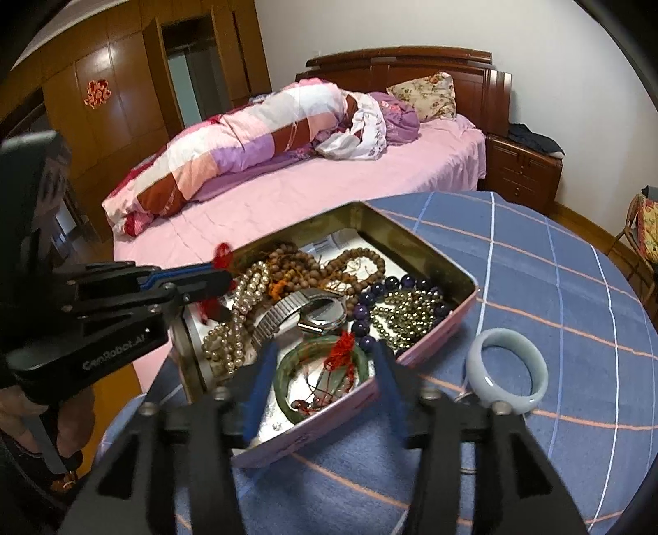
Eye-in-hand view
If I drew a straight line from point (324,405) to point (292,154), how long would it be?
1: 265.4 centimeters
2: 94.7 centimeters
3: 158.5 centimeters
2
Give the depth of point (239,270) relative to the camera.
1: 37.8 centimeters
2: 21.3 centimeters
2
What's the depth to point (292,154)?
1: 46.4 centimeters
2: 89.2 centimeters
2
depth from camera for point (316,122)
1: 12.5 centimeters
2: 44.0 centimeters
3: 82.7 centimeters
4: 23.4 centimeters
3
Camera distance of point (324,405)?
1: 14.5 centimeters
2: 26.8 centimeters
1
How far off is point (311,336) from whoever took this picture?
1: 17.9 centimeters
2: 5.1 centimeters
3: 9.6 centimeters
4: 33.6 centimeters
1
